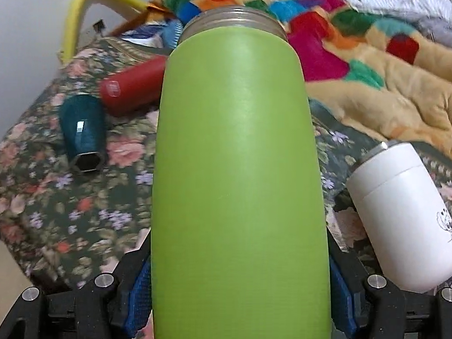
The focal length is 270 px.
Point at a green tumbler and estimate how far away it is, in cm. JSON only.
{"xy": [241, 300], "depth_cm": 6.3}
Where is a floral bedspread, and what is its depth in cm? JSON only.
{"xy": [66, 228], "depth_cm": 28.5}
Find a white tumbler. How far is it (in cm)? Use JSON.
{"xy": [413, 235], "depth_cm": 18.0}
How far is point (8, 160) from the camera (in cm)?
40.3
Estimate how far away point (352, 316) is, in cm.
6.3
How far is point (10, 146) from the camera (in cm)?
42.1
